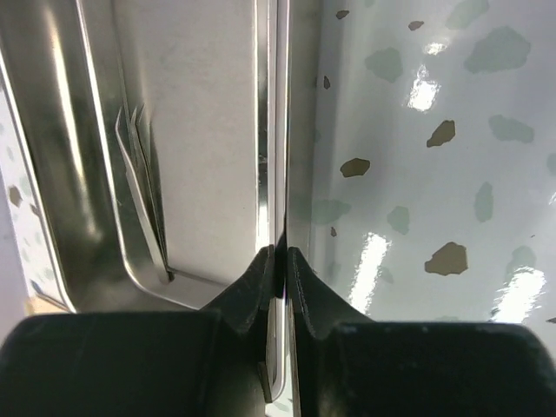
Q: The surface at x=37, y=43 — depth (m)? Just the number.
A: 0.175
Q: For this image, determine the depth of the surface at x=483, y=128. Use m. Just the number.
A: 0.130
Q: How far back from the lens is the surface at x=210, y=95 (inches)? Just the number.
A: 6.7
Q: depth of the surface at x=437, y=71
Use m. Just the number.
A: 0.130
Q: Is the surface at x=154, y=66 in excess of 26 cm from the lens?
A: No
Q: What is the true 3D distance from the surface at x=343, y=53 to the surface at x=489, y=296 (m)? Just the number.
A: 0.124
